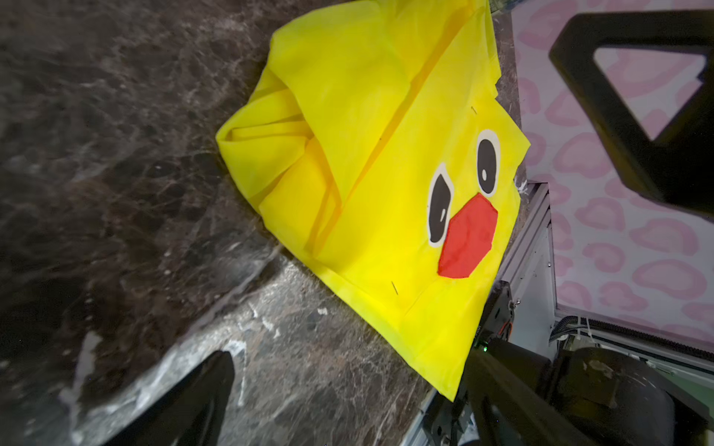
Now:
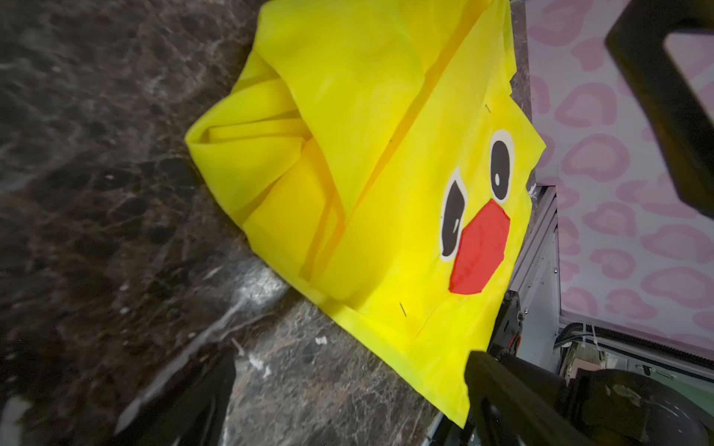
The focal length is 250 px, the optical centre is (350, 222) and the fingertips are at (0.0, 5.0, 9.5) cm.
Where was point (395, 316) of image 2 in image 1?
[388, 293]
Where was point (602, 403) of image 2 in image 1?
[579, 376]
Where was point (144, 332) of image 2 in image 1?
[182, 290]
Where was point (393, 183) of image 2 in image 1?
[381, 175]
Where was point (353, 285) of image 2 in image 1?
[349, 261]
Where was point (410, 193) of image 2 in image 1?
[396, 184]
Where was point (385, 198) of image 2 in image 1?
[374, 187]
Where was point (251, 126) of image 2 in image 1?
[265, 127]
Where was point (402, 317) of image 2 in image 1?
[394, 295]
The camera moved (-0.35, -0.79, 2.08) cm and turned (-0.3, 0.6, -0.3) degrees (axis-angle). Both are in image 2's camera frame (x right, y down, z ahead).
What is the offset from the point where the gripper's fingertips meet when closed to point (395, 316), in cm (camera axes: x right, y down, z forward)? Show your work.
Match in image 1: (388, 293)
Lens distortion: small
With the camera's turn undone = (388, 293) rotated by (0.3, -0.6, 0.3) degrees = (385, 292)
Parallax in y = 292 - 316 = -24 px
Pixels from centre = 292 - 222 = 70 px
Depth = (focal length × move down - pixels from centre × move ahead) / parallax = (250 × (-0.79) - 70 × 2.08) / (-24) = (-197.5 - 145.6) / (-24) = -343.1 / (-24) = 14.3 cm
Right of the camera ≈ 2.6 cm
Down from the camera ≈ 5.1 cm
Offset = (right, down, depth) - fingertips = (2.6, 5.1, 14.3) - (0.0, 5.0, 9.5) = (2.6, 0.1, 4.8) cm
Would the fingertips close on that exact spot? no
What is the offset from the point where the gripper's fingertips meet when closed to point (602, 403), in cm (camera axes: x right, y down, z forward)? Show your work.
Match in image 1: (579, 376)
Lens distortion: small
With the camera's turn undone = (579, 376) rotated by (0.3, -0.6, 0.3) degrees = (573, 374)
Parallax in x = 573 - 602 = -29 px
Pixels from centre = 573 - 350 = 223 px
Depth = (focal length × move right - pixels from centre × move ahead) / parallax = (250 × (-0.35) - 223 × 2.08) / (-29) = (-87.5 - 463.84) / (-29) = -551.34 / (-29) = 19.0 cm
Right of the camera ≈ 19.3 cm
Down from the camera ≈ 12.9 cm
Offset = (right, down, depth) - fingertips = (19.3, 12.9, 19.0) - (0.0, 5.0, 9.5) = (19.3, 7.9, 9.5) cm
Would the fingertips close on that exact spot? no
